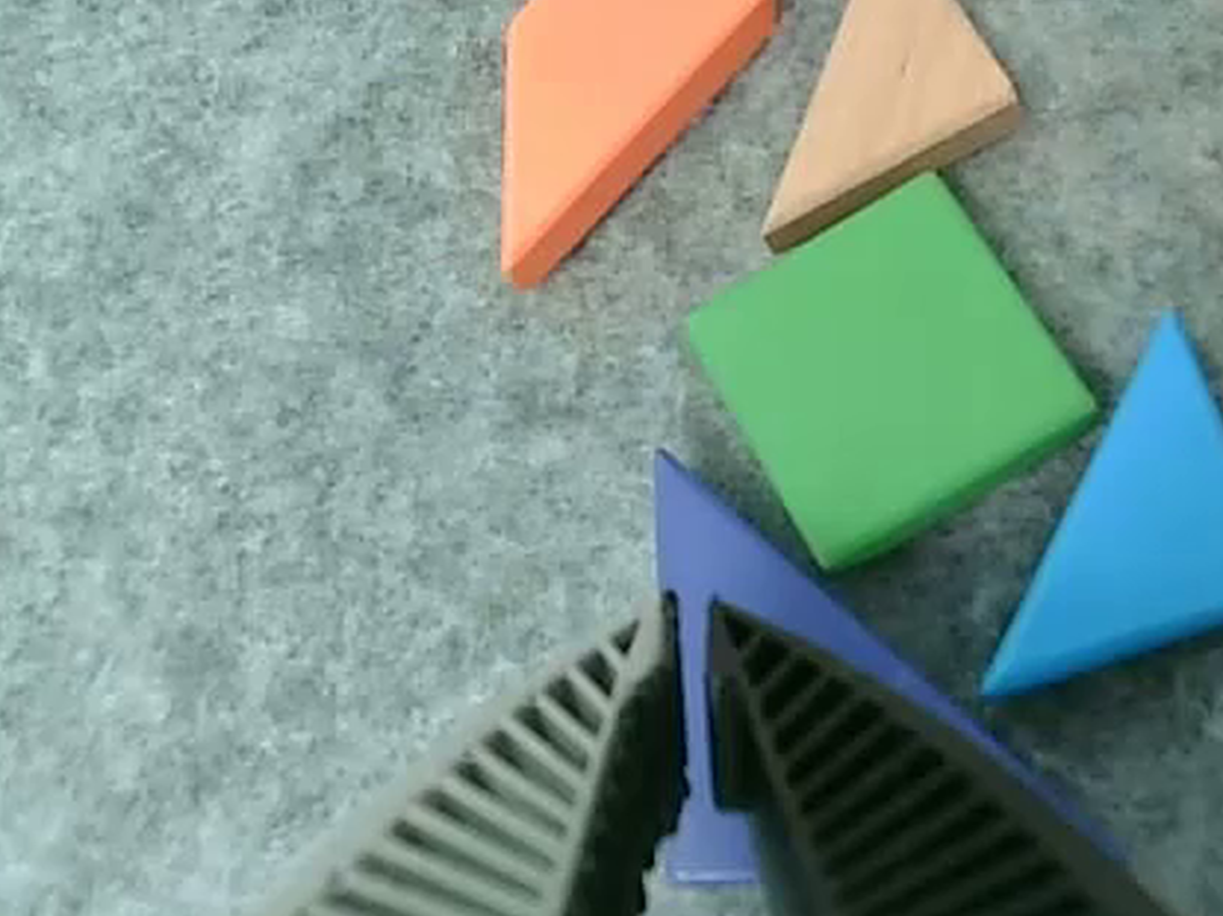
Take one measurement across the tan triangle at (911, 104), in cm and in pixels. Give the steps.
True size ≈ 2.3 cm
Endpoints: (823, 70), (999, 138)
Apparent size = sqrt((999 - 823)^2 + (138 - 70)^2) = 189 px
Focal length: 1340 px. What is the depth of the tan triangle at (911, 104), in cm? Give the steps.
Depth = focal length * true size / apparent size = 1340 * 2.3 / 189 = 16.3 cm
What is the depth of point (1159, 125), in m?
0.17
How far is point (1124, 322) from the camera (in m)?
0.16
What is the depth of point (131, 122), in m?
0.18
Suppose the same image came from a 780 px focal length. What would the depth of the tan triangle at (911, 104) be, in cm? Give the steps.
Depth = focal length * true size / apparent size = 780 * 2.3 / 189 = 9.5 cm
